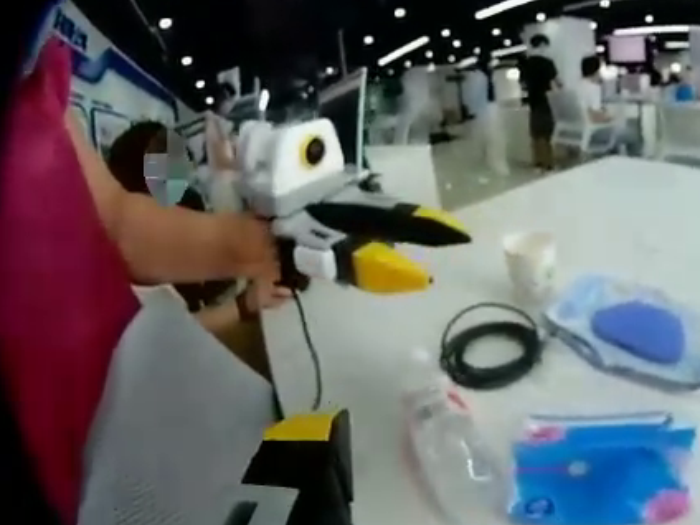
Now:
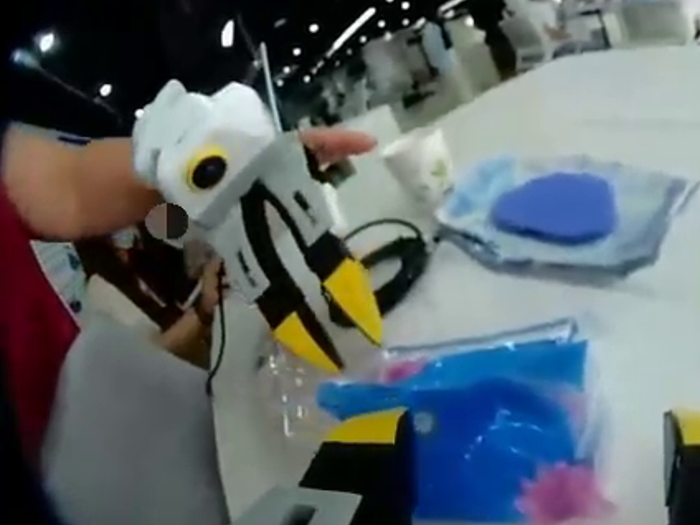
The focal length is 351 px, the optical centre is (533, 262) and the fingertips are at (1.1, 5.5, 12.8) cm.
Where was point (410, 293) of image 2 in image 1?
[532, 373]
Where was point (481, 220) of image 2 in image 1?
[584, 326]
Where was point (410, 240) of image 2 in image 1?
[524, 328]
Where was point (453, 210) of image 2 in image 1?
[561, 312]
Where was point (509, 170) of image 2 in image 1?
[601, 287]
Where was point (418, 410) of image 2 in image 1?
[575, 459]
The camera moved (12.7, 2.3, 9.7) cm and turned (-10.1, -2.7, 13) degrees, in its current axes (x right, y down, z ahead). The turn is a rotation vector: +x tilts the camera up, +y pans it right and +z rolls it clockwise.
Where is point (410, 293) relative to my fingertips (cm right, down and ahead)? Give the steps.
Match in image 1: (532, 373)
Lens distortion: small
Corrected for the turn = (532, 373) rotated by (10.1, 2.7, -13) degrees = (565, 304)
Parallax in x = 565 − 410 = 155 px
Pixels from centre = 565 − 533 = 32 px
Depth = (focal length × move right − pixels from centre × move ahead) ÷ parallax = (351 × 12.7 − 32 × 9.7) ÷ 155 = (4457.7 − 310.4) ÷ 155 = 4147.3 ÷ 155 = 26.8 cm
Right of the camera ≈ -9.9 cm
Down from the camera ≈ 2.5 cm
Offset = (right, down, depth) − fingertips = (-9.9, 2.5, 26.8) − (1.1, 5.5, 12.8) = (-11.0, -3.0, 14.0) cm
Is that point where the fingertips would close? no
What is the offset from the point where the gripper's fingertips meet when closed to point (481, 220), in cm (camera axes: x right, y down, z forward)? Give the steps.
Match in image 1: (584, 326)
Lens distortion: small
Corrected for the turn = (584, 326) rotated by (10.1, 2.7, -13) degrees = (606, 249)
Parallax in x = 606 − 481 = 125 px
Pixels from centre = 606 − 533 = 73 px
Depth = (focal length × move right − pixels from centre × move ahead) ÷ parallax = (351 × 12.7 − 73 × 9.7) ÷ 125 = (4457.7 − 708.1) ÷ 125 = 3749.6 ÷ 125 = 30.0 cm
Right of the camera = (x − centre x) × depth ÷ focal length = (481 − 533) × 30.0 ÷ 351 = -4.4 cm
Down from the camera = (y − centre y) × depth ÷ focal length = (220 − 262) × 30.0 ÷ 351 = -3.6 cm
Offset = (right, down, depth) − fingertips = (-4.4, -3.6, 30.0) − (1.1, 5.5, 12.8) = (-5.5, -9.1, 17.2) cm
Is that point where the fingertips would close? no
